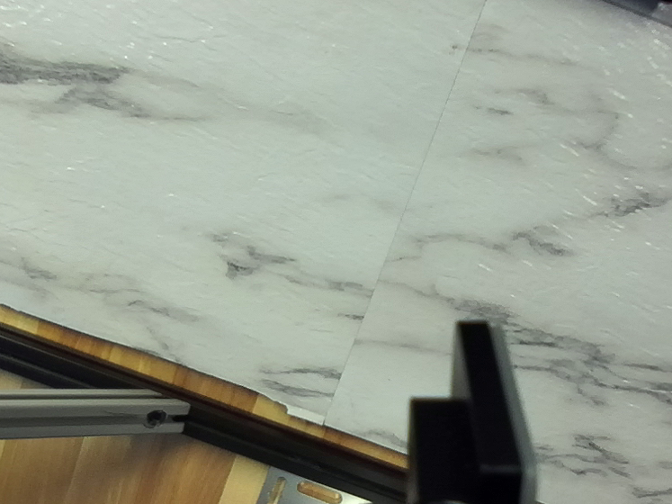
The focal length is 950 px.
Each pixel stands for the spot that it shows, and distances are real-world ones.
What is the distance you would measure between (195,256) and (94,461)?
0.493 feet

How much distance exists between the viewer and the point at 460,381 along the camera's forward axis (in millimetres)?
129

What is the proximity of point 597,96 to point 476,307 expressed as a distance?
0.434 feet

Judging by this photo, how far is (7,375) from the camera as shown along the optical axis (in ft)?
1.863

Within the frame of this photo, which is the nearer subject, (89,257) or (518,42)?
(518,42)

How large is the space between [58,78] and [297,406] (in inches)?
8.96

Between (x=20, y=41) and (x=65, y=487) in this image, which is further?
(x=65, y=487)

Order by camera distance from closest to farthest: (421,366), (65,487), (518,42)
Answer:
(518,42)
(421,366)
(65,487)

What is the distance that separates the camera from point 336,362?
0.554 metres

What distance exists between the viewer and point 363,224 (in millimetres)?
537

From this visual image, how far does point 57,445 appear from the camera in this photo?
584 millimetres

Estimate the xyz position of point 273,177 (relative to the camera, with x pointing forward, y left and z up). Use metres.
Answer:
(0.535, 0.034, 0.040)

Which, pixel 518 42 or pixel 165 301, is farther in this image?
pixel 165 301

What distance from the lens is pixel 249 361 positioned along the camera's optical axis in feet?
1.828

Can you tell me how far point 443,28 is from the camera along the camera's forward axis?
51.3cm

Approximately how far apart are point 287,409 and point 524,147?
205 mm

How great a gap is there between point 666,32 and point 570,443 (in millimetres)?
236

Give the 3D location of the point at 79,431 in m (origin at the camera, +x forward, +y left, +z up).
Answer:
(0.505, 0.137, -0.097)

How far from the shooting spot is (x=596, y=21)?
507 mm

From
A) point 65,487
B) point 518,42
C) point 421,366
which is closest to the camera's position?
point 518,42

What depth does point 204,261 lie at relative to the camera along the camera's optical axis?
1.795ft

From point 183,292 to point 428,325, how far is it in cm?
14.3

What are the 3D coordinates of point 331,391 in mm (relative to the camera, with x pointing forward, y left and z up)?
(558, 2, -83)
